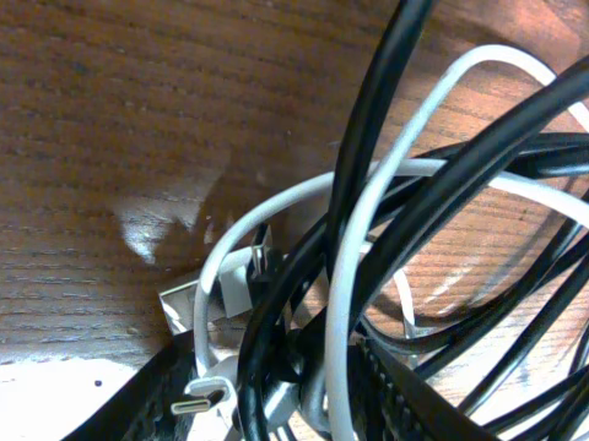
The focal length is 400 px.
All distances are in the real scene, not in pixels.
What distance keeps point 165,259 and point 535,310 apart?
13.8 centimetres

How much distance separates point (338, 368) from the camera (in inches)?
2.77

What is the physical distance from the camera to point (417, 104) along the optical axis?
8.9cm

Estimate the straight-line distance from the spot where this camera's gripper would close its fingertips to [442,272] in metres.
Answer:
0.06

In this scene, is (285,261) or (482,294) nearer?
(285,261)

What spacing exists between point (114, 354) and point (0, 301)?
0.03 meters

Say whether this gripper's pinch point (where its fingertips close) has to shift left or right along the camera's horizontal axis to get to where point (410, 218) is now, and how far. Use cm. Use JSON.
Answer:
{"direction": "right", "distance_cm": 2.8}

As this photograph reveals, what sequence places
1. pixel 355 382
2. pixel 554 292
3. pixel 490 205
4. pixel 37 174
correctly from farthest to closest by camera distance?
1. pixel 554 292
2. pixel 490 205
3. pixel 355 382
4. pixel 37 174

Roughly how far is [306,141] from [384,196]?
1.9cm

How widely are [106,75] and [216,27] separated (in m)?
0.02

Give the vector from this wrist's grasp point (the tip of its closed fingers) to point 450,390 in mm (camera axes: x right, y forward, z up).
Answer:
(66, 58, -30)

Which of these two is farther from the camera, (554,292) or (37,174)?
(554,292)

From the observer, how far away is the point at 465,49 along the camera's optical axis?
89mm

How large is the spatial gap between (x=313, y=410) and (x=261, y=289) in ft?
0.09

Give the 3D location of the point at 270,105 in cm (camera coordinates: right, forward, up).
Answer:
(-0.5, 7.5, 2.2)

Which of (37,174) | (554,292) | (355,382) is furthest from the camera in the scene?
(554,292)

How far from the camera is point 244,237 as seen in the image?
0.08 metres

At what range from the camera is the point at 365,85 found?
77 mm

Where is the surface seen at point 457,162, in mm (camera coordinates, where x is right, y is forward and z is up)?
(27, 69, 10)

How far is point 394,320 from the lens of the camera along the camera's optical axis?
119 millimetres

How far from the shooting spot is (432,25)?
0.08 meters

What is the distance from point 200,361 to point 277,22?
0.07m

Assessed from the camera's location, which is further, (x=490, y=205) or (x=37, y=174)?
(x=490, y=205)

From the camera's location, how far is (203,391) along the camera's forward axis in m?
0.08

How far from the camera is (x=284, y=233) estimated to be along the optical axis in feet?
0.29

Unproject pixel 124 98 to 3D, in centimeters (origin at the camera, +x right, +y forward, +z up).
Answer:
(-2.8, 6.3, 2.0)

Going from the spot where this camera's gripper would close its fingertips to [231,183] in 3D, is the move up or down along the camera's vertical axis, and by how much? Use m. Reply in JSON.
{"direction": "up", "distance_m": 0.041}
